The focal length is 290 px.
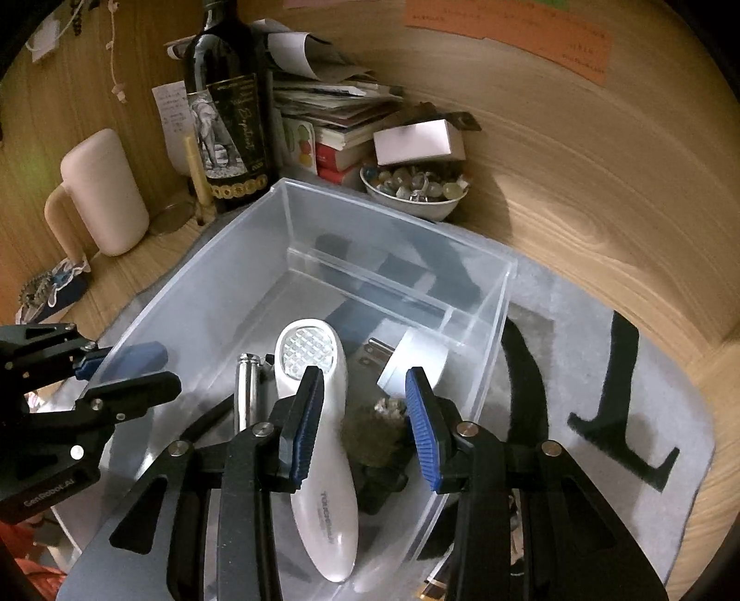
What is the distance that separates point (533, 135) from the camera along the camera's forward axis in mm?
207

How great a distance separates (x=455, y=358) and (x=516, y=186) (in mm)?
205

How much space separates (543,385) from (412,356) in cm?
11.6

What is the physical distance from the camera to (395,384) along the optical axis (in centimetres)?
15.2

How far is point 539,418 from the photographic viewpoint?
0.535ft

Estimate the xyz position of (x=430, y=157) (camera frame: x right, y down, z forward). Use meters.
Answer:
(0.060, -0.132, 0.223)

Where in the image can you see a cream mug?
[102,194]

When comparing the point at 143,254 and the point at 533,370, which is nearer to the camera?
the point at 533,370

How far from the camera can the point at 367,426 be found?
14.0cm

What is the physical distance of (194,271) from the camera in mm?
138

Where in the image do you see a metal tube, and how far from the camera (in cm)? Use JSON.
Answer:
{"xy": [248, 393], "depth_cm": 15.3}

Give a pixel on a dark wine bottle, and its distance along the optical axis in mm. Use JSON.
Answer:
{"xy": [227, 116], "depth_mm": 171}

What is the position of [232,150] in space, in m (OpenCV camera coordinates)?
(-0.110, -0.131, 0.197)

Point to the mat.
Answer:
(625, 407)

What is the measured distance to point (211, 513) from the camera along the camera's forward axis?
0.120 metres

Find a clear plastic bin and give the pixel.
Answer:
(393,213)

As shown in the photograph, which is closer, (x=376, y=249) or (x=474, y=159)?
(x=376, y=249)

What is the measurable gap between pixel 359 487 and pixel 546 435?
13.3 centimetres

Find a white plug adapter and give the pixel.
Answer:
(414, 361)

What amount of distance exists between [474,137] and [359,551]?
362 mm

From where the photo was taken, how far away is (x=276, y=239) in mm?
200

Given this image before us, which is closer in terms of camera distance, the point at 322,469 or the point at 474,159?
the point at 322,469

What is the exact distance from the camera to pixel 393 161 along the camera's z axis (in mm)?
241
